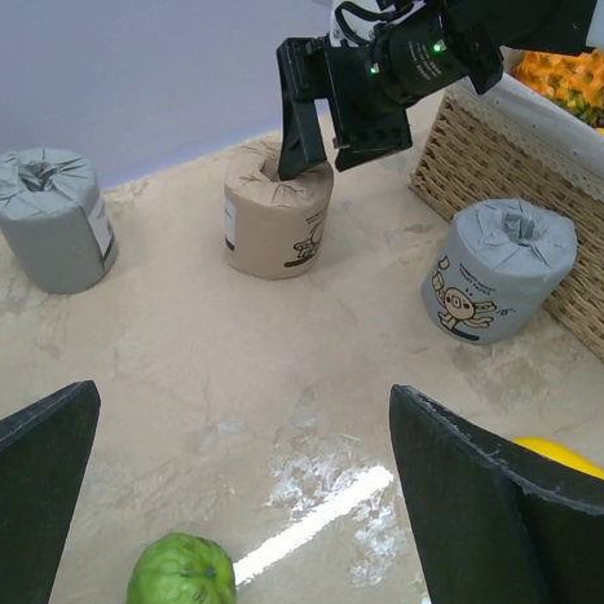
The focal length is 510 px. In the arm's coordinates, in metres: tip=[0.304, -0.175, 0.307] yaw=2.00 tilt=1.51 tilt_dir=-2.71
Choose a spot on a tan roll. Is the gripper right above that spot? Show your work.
Tan roll: pixel (274, 219)
Where the gripper would land: (247, 586)
Offset right in the picture ≈ 0.019 m
Offset up in the picture ≈ 0.293 m
Picture right, in the arm's axes = (cos(yaw), sin(yaw)) = (cos(2.00), sin(2.00)) = (-0.416, 0.909)
Picture up, in the arm's axes = (-sin(yaw), cos(yaw)) = (-0.909, -0.416)
Move = offset right × picture right + offset up × picture up = 0.019 × (-0.416, 0.909) + 0.293 × (-0.909, -0.416) = (-0.274, -0.105) m
Goal = tip + move = (0.304, -0.175) + (-0.274, -0.105) = (0.030, -0.280) m
Distance to move = √((-0.274)² + (-0.105)²) = 0.293 m
Lined up (within 0.02 m)? 0.293 ≥ 0.02, so no
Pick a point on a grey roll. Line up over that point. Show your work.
Grey roll: pixel (42, 193)
Where the gripper would land: (247, 586)
Offset right in the picture ≈ -0.195 m
Offset up in the picture ≈ 0.299 m
Picture right, in the arm's axes = (cos(yaw), sin(yaw)) = (cos(2.00), sin(2.00)) = (-0.416, 0.909)
Picture up, in the arm's axes = (-sin(yaw), cos(yaw)) = (-0.909, -0.416)
Move = offset right × picture right + offset up × picture up = -0.195 × (-0.416, 0.909) + 0.299 × (-0.909, -0.416) = (-0.191, -0.302) m
Goal = tip + move = (0.304, -0.175) + (-0.191, -0.302) = (0.113, -0.477) m
Distance to move = √((-0.191)² + (-0.302)²) = 0.357 m
Already lined up (within 0.02 m)? 0.357 ≥ 0.02, so no
